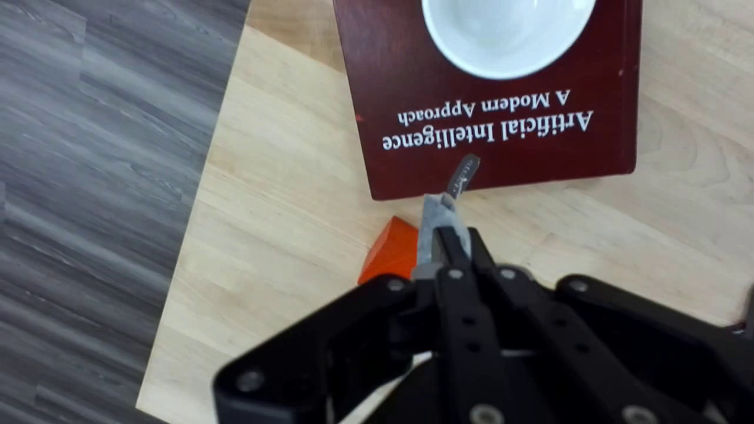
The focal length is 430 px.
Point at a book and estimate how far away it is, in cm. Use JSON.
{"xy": [407, 174], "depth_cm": 33.7}
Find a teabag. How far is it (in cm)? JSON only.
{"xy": [434, 217], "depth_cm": 18.3}
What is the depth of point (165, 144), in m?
1.378
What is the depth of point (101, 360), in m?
1.807
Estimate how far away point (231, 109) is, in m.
0.375
